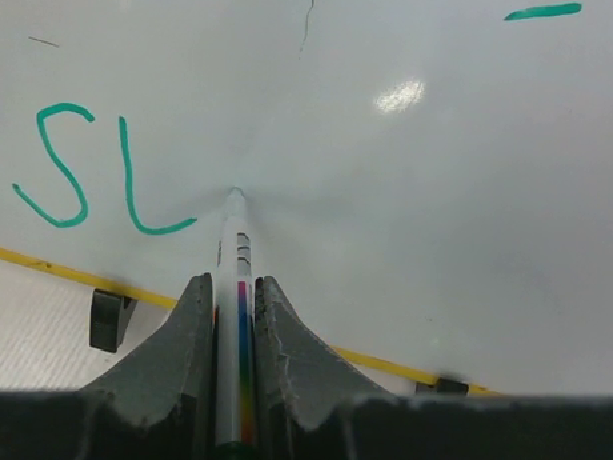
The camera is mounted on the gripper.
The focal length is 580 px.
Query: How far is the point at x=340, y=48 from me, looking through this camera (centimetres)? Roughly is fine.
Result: 19 cm
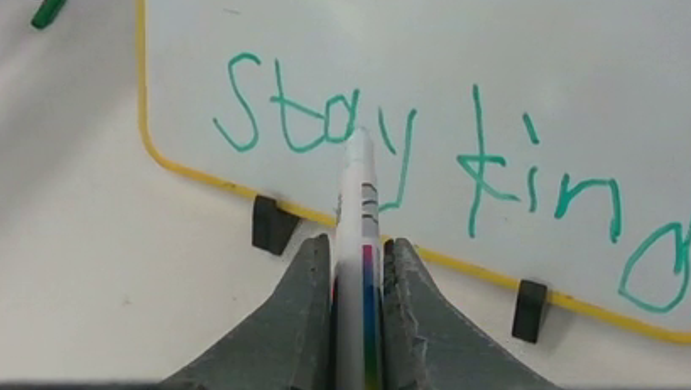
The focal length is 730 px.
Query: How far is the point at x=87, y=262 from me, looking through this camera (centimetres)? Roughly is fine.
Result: 46 cm
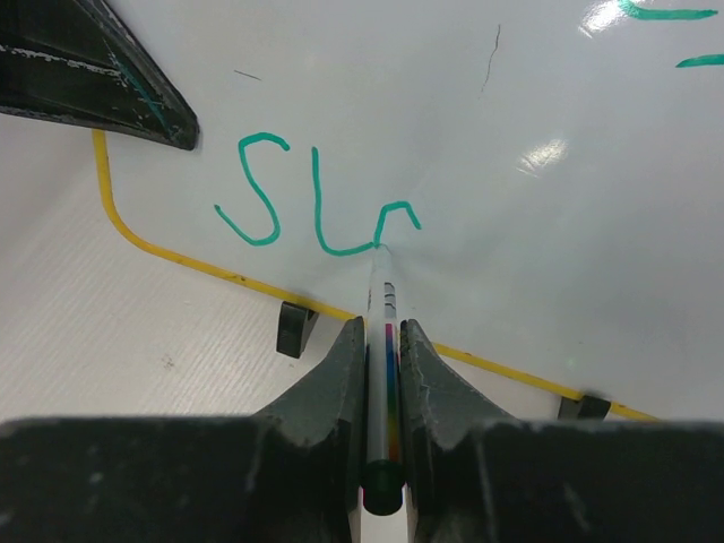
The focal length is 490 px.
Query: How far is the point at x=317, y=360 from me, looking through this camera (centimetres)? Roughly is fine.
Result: 27 cm
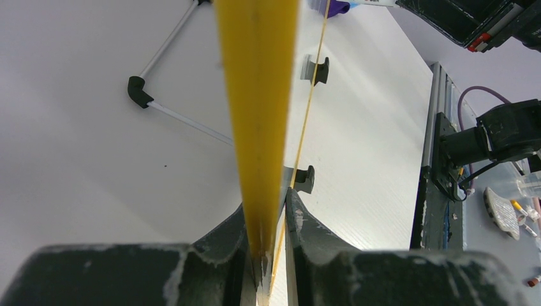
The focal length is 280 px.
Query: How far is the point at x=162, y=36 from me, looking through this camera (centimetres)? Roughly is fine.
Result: 23 cm
